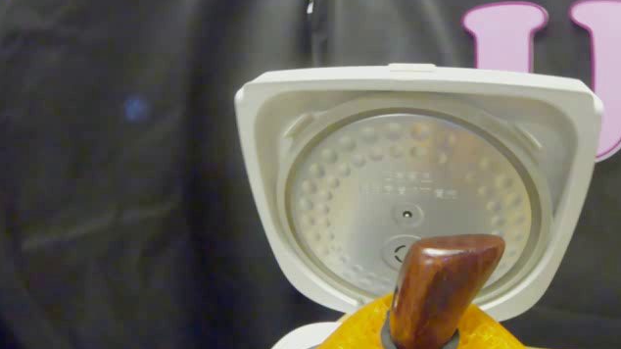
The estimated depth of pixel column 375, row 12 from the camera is 19.4 inches.
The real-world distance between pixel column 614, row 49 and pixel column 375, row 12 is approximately 16.1 inches.
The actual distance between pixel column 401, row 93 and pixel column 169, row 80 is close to 18.1 inches.
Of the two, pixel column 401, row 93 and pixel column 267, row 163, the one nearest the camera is pixel column 401, row 93.
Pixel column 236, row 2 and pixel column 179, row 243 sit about 18.2 inches from each other.
